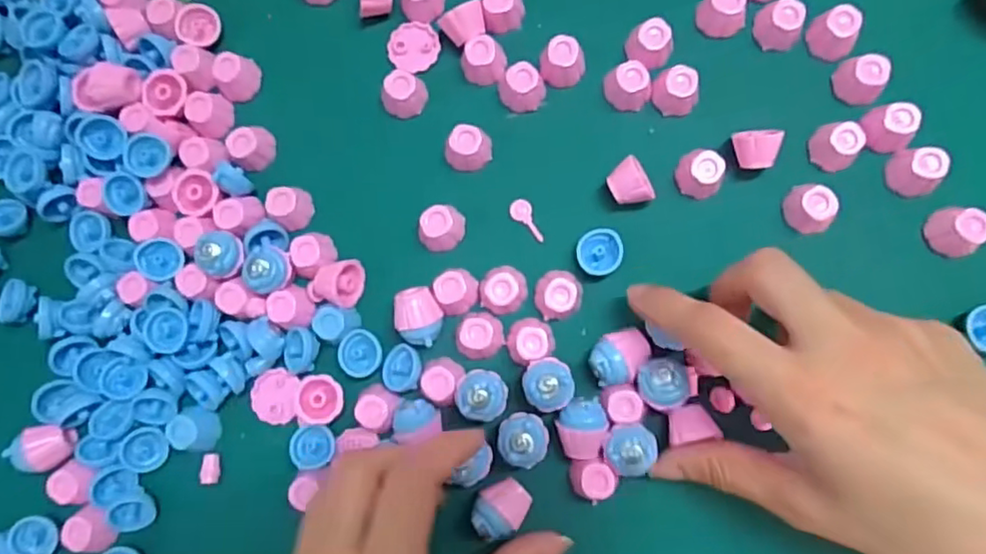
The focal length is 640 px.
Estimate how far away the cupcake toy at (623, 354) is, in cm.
26.4
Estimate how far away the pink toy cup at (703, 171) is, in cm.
27.1
